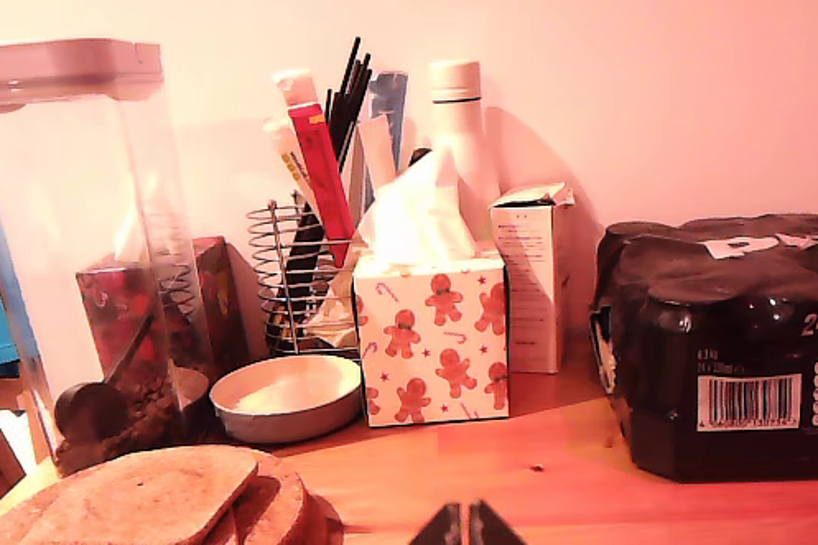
* **the tissue box at (433,321) grip opening:** 11.1 cm
* **the black shrink-wrapped Pepsi multipack-the tissue box at (433,321) closer to camera:** The black shrink-wrapped Pepsi multipack
